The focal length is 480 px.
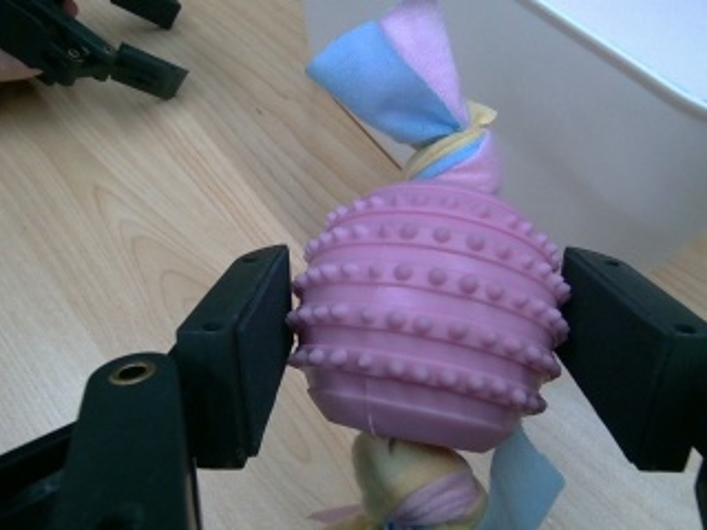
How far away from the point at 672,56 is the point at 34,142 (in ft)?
1.289

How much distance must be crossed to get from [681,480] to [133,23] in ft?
1.447

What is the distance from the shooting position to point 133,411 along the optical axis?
6.0 cm

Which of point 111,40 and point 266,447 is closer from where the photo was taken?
point 266,447

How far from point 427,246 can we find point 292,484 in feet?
0.571

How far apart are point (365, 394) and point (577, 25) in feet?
0.386

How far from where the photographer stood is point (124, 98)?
325 mm

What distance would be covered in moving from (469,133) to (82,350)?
22.9 centimetres

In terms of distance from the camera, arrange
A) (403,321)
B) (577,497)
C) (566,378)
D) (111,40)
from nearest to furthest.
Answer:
(403,321)
(577,497)
(566,378)
(111,40)

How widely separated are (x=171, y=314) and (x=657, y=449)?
0.230m

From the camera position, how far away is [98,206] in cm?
28.6

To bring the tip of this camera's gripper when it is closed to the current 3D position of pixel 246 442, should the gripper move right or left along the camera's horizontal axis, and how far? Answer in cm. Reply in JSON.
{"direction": "left", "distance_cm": 3.3}

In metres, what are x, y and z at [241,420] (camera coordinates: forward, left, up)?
(0.072, 0.016, -0.023)

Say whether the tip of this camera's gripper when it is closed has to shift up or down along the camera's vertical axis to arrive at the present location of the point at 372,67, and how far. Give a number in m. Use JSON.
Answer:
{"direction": "up", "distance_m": 0.045}

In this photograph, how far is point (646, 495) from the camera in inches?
8.14

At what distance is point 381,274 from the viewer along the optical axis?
7.8 cm

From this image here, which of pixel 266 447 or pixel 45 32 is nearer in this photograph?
pixel 266 447

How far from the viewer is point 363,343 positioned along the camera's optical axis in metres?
0.077

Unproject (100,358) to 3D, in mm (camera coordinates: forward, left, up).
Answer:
(244, 124, -46)

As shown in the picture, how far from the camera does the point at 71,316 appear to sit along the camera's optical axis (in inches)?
10.03

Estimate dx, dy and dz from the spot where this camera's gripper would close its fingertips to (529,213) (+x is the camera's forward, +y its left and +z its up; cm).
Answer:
(8.9, -5.9, 2.9)

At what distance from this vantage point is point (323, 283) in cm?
8.5

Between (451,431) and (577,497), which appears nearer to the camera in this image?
(451,431)

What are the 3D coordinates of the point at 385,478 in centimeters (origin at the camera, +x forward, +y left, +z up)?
(8.0, -0.6, -3.6)

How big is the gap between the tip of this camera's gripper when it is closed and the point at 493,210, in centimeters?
3.4

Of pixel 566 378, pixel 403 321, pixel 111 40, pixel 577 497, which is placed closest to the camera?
pixel 403 321

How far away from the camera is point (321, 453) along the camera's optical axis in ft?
0.723
